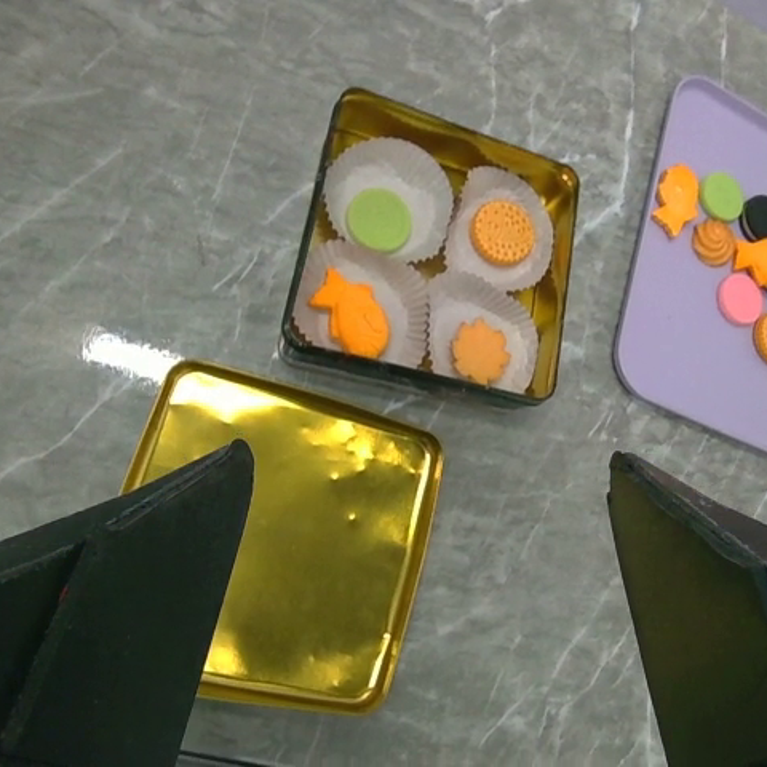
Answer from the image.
To line up with the gold tin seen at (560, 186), the gripper must shift right.
Counting only the direction the gripper points, the paper cups are ahead of the jaw tips by 28.7 cm.
With the gripper as reference, the paper cups sit to the left.
Projected onto the approach axis, the distance from the fingertips to the gold tin comes to 30.5 cm.
